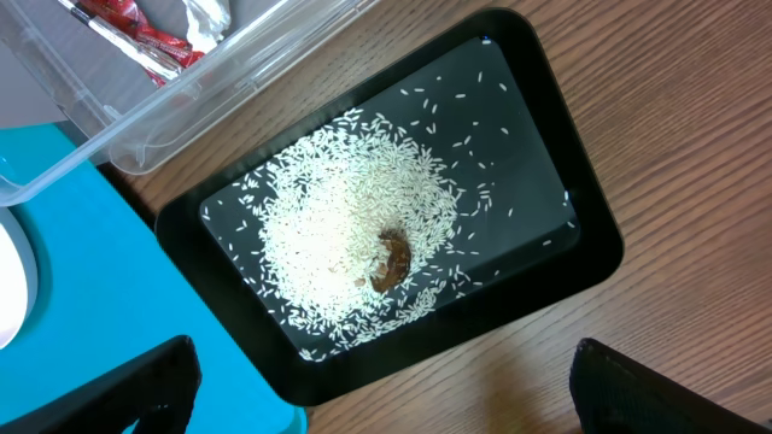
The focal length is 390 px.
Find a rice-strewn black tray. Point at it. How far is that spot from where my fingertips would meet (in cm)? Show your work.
Where the fingertips would meet: at (381, 359), depth ~ 9.5 cm
Rice-strewn black tray: at (545, 241), depth ~ 29.2 cm
Forward = object depth - fingertip depth = 29.2 - 9.5 = 19.7 cm
Right of the fingertips ~ 12.2 cm
Down from the fingertips ~ -1.5 cm
Total distance = sqrt(forward**2 + right**2 + down**2) = sqrt(19.7**2 + 12.2**2 + (-1.5)**2) = 23.2 cm
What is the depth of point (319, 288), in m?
0.31
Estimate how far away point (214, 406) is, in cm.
35.8
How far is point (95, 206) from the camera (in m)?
0.30
